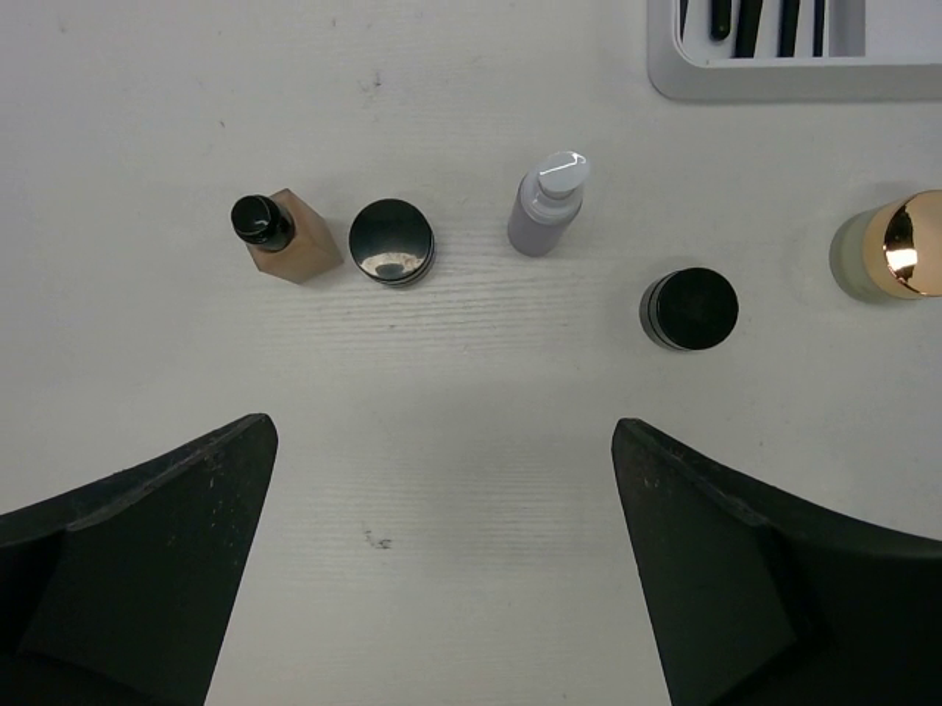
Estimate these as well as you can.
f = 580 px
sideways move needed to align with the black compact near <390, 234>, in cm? Left by 3.5 cm.
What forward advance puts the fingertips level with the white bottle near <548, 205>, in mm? About 130 mm.
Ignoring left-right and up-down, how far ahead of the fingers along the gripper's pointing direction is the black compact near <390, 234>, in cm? About 16.4 cm.
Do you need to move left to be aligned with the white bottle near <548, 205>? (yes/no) No.
